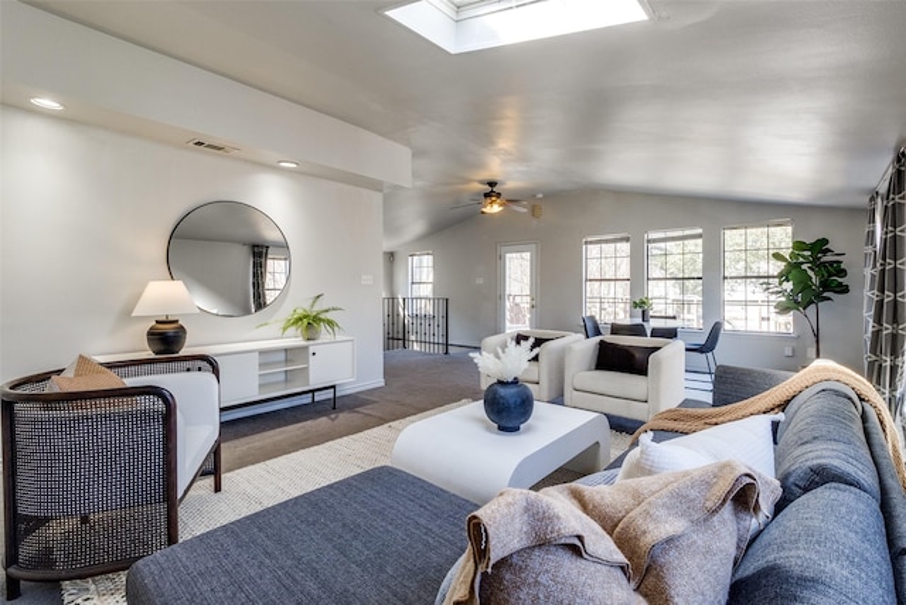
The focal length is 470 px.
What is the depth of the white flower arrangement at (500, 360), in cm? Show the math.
Endpoints: (478, 370), (540, 348)
Actual size: about 33.8 cm
Size in the image = sqrt((540 - 478)^2 + (370 - 348)^2) = 66 px
Depth = focal length * actual size / size in the image = 470 * 33.8 / 66 = 240.7 cm
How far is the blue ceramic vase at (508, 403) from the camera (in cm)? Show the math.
Endpoints: (508, 381), (508, 432)
Actual size: about 26.0 cm
Size in the image = 432 - 381 = 51 px
Depth = focal length * actual size / size in the image = 470 * 26.0 / 51 = 239.6 cm
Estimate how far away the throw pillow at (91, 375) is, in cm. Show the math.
Endpoints: (47, 385), (123, 380)
Actual size: about 32.5 cm
Size in the image = sqrt((123 - 47)^2 + (385 - 380)^2) = 76 px
Depth = focal length * actual size / size in the image = 470 * 32.5 / 76 = 201.0 cm
